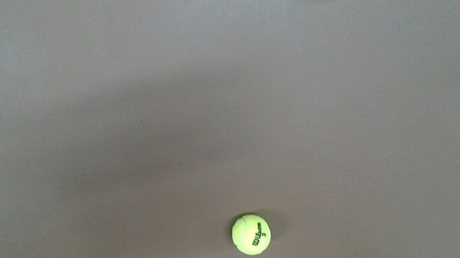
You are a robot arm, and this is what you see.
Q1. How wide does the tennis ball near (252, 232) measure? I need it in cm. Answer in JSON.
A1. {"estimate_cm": 6.5}

